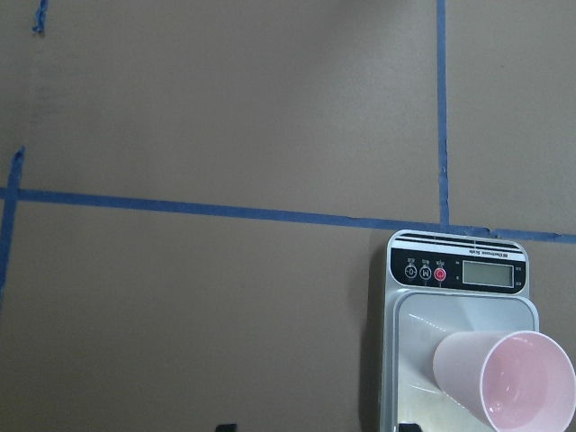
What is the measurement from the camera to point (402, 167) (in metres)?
0.421

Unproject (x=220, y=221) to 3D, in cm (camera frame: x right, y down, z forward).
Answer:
(-6.2, 0.3, 38.2)

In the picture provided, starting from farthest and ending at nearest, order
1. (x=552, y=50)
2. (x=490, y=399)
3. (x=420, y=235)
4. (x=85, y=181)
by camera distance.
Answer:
(x=552, y=50) > (x=420, y=235) > (x=85, y=181) > (x=490, y=399)

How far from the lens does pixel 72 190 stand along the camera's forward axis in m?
0.364

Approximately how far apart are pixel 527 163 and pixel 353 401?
30.7 centimetres

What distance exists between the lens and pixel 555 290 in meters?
0.432

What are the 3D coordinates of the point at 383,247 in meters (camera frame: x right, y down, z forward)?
(0.092, 0.029, 0.406)

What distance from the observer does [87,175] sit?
0.368m

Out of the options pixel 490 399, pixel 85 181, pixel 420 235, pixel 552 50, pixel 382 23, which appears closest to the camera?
pixel 490 399

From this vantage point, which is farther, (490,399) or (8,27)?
(8,27)

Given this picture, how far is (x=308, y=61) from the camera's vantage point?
1.374 feet

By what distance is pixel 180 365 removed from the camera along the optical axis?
1.180ft

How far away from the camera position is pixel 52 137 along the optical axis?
1.203 ft

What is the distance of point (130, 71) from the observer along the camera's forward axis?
387 millimetres

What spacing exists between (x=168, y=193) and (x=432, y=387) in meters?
0.288

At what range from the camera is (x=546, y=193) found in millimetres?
447

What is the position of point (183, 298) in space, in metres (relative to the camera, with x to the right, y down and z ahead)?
(-0.092, 0.070, 0.368)

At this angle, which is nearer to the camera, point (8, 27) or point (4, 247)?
point (4, 247)

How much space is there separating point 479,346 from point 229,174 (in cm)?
25.1

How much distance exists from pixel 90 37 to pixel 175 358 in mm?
301

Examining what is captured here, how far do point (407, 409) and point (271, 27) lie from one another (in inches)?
14.87

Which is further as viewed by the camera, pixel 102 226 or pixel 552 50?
pixel 552 50

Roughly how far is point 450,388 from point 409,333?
0.054 meters
